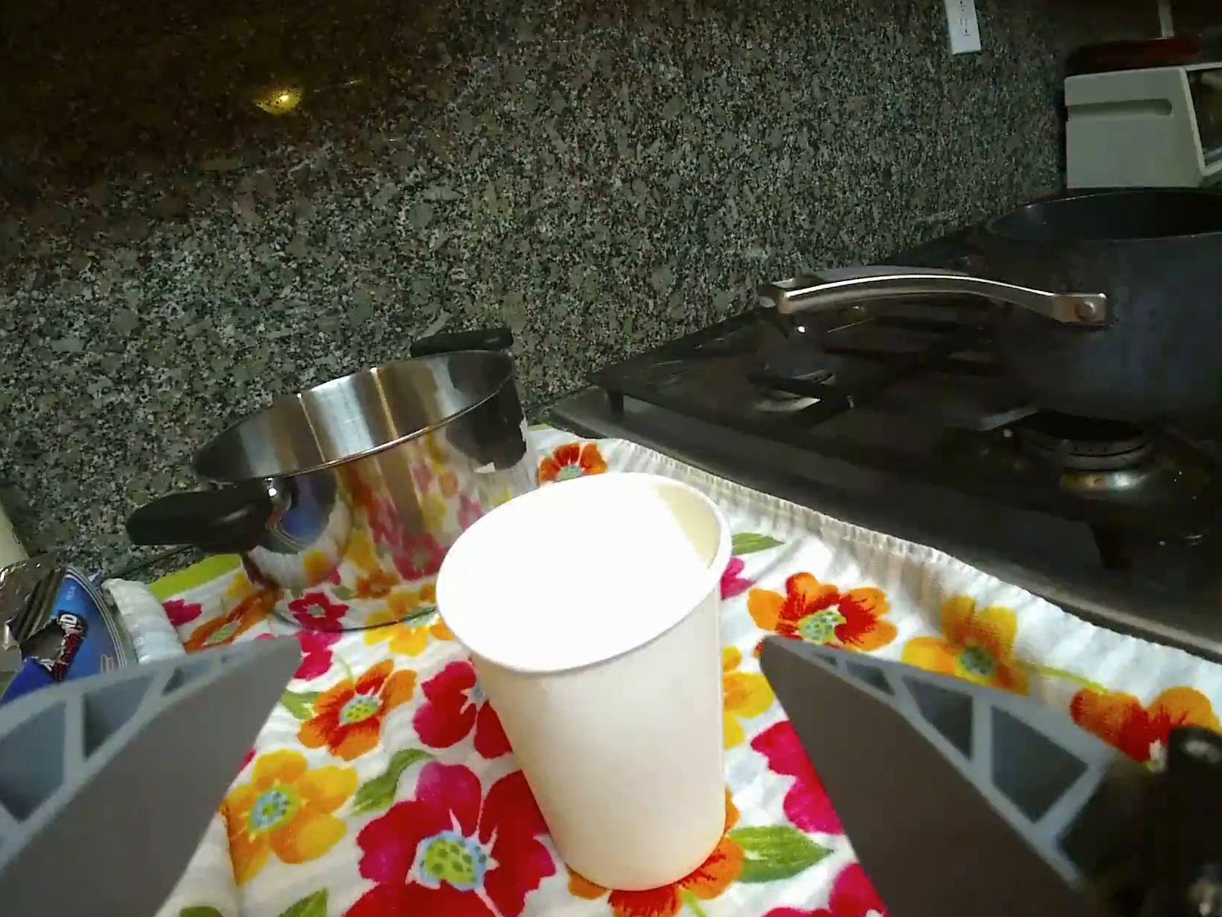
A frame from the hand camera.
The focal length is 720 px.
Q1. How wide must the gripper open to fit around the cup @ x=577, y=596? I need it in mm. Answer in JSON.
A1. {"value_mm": 66}

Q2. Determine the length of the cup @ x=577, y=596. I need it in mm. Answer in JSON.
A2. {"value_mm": 124}

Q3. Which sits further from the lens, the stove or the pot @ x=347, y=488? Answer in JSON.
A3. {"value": "stove"}

